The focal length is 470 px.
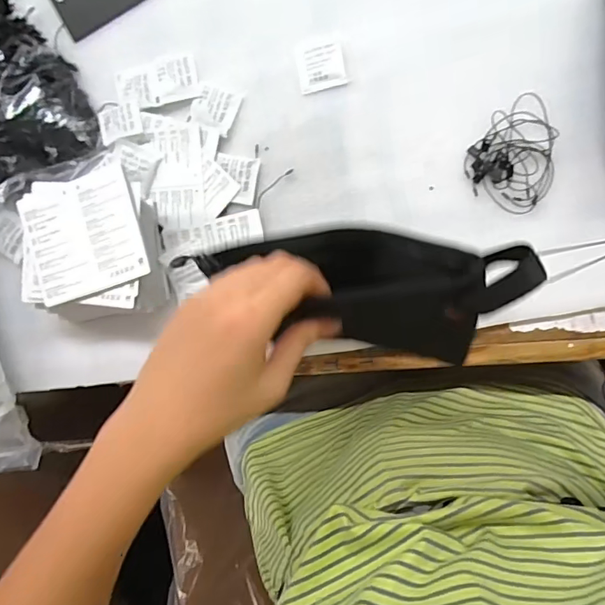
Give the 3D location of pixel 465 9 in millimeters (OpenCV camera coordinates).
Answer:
(139, -244, 394)

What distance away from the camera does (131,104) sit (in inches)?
17.50

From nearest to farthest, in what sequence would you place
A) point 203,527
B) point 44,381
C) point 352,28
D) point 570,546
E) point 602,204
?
point 570,546 → point 602,204 → point 352,28 → point 44,381 → point 203,527

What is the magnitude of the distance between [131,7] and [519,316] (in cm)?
43.7

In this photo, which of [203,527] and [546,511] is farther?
[203,527]

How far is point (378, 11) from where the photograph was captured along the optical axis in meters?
0.413

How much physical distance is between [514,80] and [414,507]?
0.339 metres

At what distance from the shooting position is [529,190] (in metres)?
0.367

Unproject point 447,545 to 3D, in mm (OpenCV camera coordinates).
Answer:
(89, 148, 274)

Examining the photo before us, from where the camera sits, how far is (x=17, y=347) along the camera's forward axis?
46.6cm

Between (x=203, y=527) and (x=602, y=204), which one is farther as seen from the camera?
(x=203, y=527)

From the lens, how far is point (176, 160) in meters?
0.435

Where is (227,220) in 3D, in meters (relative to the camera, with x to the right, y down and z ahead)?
(-0.062, -0.070, 0.423)

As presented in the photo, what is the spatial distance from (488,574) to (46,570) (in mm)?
249

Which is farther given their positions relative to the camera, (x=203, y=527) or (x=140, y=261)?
(x=203, y=527)

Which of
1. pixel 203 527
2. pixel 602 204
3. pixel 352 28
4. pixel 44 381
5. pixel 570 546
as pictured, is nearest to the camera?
pixel 570 546

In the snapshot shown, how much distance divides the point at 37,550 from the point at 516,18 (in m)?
0.503

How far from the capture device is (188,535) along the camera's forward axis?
630 mm

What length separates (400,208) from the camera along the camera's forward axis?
0.390 m

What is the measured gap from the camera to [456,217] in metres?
0.382

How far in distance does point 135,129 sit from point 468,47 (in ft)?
0.965

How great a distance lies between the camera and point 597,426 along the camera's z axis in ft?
1.295

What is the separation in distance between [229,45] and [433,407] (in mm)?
364
